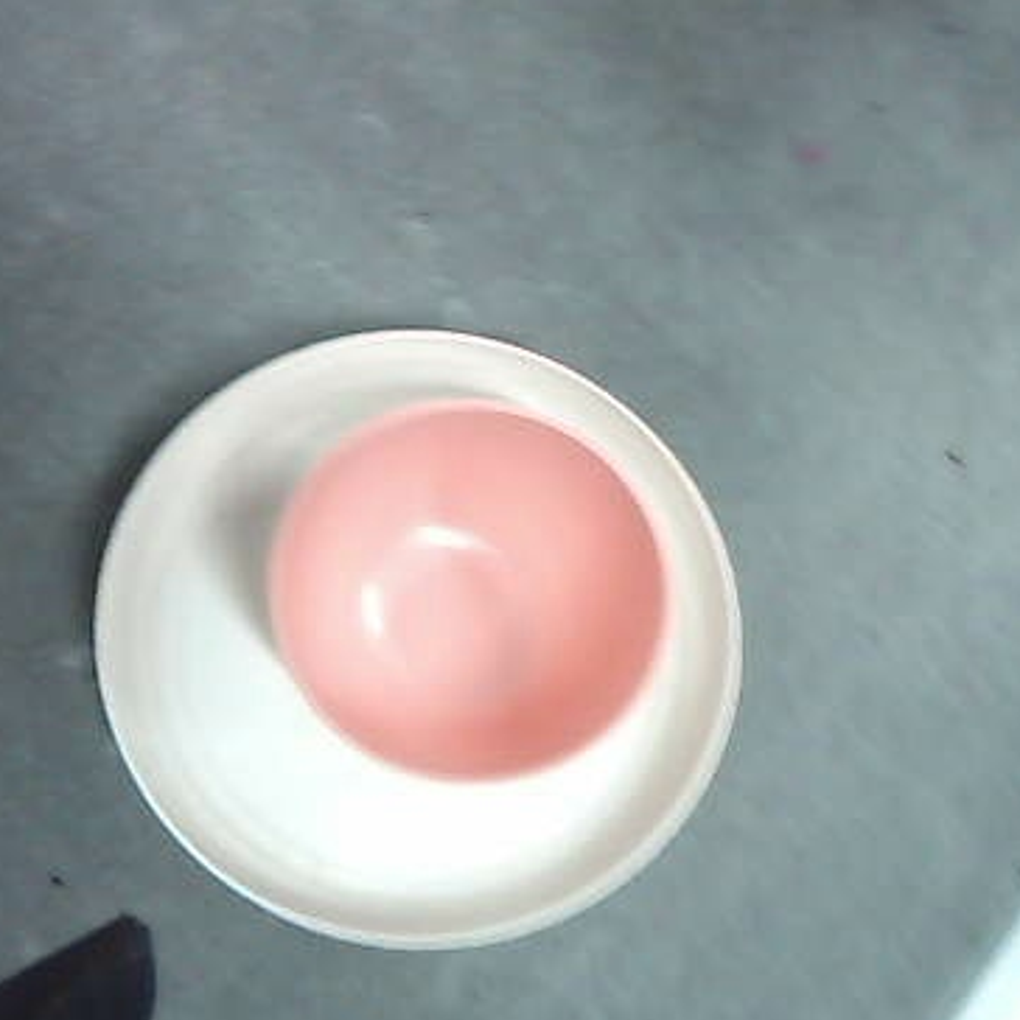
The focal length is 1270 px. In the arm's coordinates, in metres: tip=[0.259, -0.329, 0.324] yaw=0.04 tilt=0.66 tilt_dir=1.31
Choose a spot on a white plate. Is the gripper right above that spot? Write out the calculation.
White plate: pixel (362, 850)
Going straight down, the gripper lands at: (427, 977)
Error right in the image ≈ -0.022 m
Error up in the image ≈ 0.039 m
Image right, in the arm's axes = (cos(yaw), sin(yaw)) = (cos(0.04), sin(0.04)) = (0.999, 0.040)
Image up, in the arm's axes = (-sin(yaw), cos(yaw)) = (-0.040, 0.999)
Move = error right * image right + error up * image up = -0.022 * (0.999, 0.040) + 0.039 * (-0.040, 0.999) = (-0.024, 0.038) m
Target = tip + move = (0.259, -0.329) + (-0.024, 0.038) = (0.235, -0.291) m
Distance to move = sqrt((-0.024)^2 + 0.038^2) = 0.045 m
Lined up (within 0.02 m)? 0.045 >= 0.02, so no
